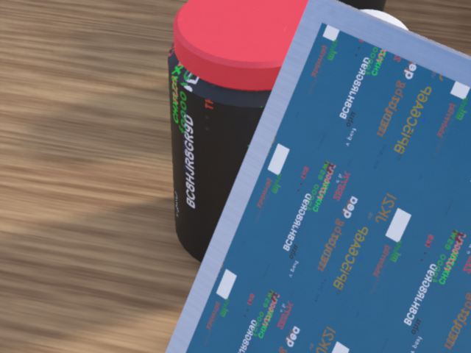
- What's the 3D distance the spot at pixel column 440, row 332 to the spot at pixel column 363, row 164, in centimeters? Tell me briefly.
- About 6.3 cm, straight-line.
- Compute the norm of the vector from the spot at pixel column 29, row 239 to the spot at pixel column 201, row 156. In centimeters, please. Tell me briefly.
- They're about 12.4 cm apart.
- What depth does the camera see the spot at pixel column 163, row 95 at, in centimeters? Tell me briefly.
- Close to 59.6 cm.
